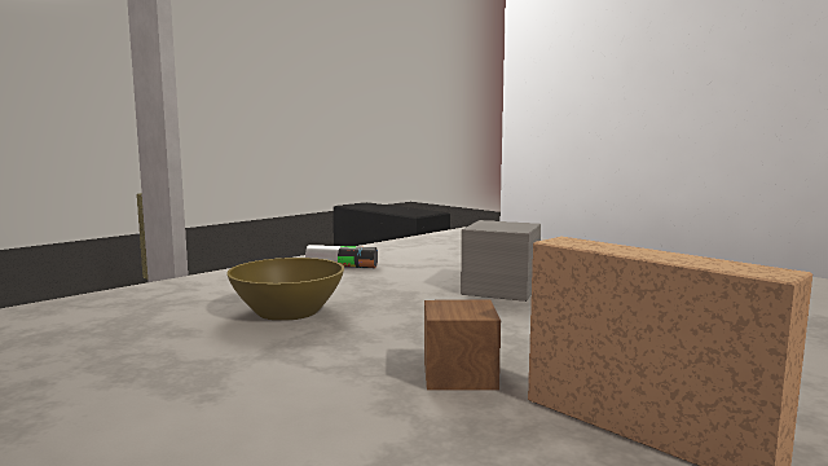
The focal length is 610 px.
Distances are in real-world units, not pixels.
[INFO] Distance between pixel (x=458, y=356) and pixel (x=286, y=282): 21.4 cm
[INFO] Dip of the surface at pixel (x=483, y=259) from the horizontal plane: 90 degrees
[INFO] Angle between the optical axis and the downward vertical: 80 degrees
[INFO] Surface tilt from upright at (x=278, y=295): 27 degrees
